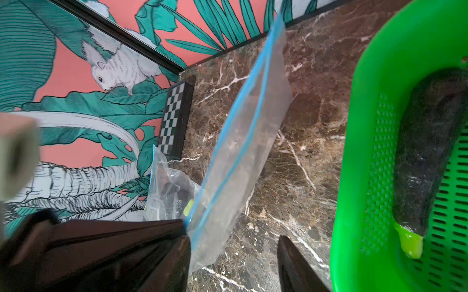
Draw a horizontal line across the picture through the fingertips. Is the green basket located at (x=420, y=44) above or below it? above
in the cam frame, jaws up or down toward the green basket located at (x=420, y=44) up
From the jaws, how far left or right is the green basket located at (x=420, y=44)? right 156 mm
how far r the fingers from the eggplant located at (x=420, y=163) 186 mm
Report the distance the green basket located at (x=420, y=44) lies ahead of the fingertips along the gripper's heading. 98 mm
